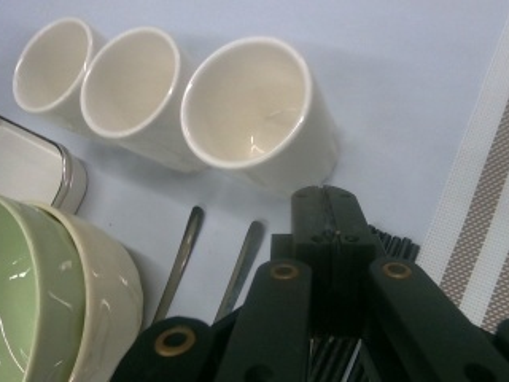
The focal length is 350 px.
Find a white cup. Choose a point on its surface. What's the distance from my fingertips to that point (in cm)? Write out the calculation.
Where the fingertips would meet: at (316, 212), depth ≈ 11.2 cm
White cup: at (258, 123), depth ≈ 21.2 cm
Forward = object depth - fingertip depth = 21.2 - 11.2 = 10.0 cm
Right of the fingertips ≈ -2.8 cm
Down from the fingertips ≈ -4.8 cm
Distance = √(forward² + right² + down²) = √(10.0² + (-2.8)² + (-4.8)²) = 11.4 cm
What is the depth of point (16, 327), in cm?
20.7
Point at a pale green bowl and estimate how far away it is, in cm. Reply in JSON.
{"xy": [18, 293], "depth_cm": 20.6}
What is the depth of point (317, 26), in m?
0.23
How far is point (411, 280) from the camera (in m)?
0.07
